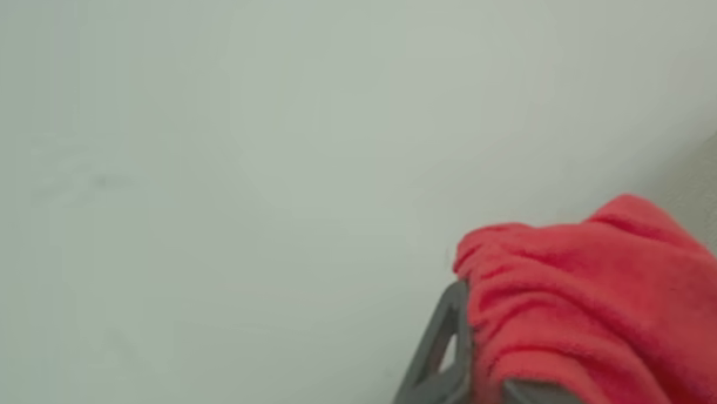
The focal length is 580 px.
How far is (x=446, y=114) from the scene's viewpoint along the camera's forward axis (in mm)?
542

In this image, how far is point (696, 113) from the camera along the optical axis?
665mm

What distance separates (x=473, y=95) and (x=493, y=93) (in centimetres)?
2.3

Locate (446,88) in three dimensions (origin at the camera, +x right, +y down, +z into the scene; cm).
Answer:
(8.1, -10.5, 53.5)

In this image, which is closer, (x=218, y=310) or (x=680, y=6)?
(x=218, y=310)

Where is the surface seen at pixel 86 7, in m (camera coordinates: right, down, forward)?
(-0.179, -0.129, 0.431)

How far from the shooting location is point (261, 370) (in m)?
0.55

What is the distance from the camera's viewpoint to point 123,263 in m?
0.48

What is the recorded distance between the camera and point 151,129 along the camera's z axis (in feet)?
1.52

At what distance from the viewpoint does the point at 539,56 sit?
0.56m

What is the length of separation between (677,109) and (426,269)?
1.226 feet

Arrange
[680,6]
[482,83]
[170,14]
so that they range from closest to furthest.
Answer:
[170,14]
[482,83]
[680,6]

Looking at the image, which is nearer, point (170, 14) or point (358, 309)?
point (170, 14)

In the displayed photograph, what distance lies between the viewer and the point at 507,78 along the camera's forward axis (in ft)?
1.82

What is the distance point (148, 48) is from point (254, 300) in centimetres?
21.6

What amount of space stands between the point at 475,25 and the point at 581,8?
0.13m

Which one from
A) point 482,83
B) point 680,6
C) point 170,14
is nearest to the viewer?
point 170,14

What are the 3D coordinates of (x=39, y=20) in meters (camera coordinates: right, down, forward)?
(-0.205, -0.118, 0.424)

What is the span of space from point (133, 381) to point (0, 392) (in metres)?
0.09

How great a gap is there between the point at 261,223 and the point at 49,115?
16.4cm

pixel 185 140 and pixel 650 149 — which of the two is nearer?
pixel 185 140

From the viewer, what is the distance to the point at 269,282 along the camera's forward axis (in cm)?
52.5

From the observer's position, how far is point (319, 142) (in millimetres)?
508
